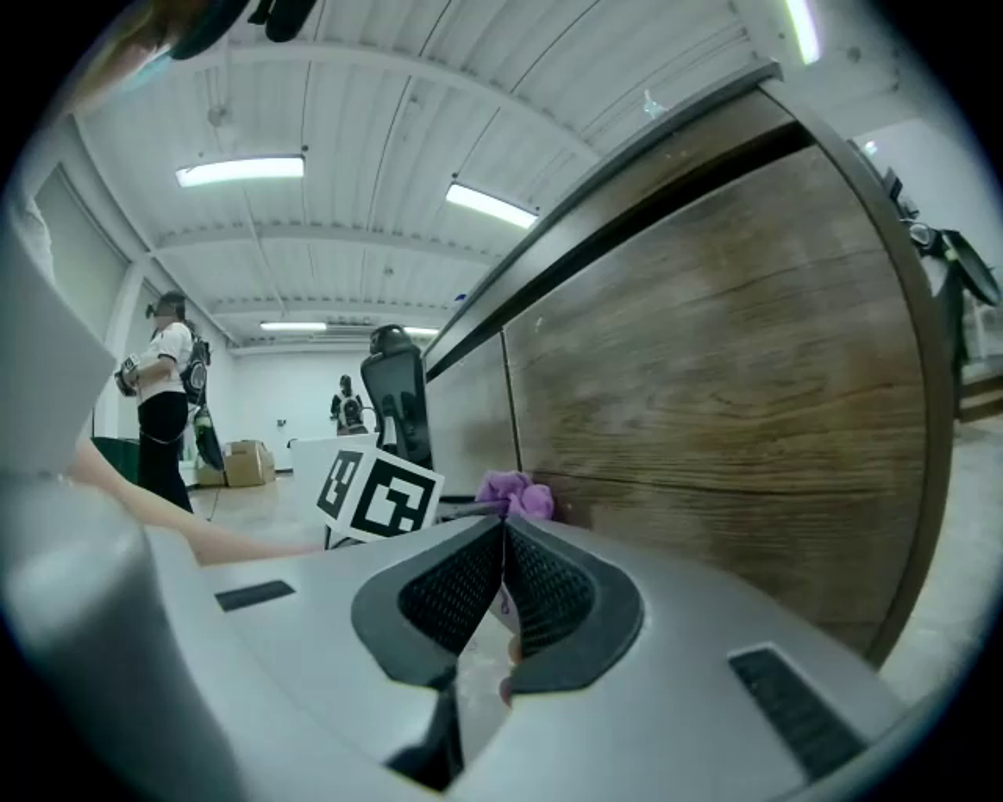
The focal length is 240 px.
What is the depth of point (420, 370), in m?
1.196
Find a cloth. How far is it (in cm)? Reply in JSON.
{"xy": [527, 500], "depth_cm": 26.3}
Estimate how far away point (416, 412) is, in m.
1.268
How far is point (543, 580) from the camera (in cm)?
7.8
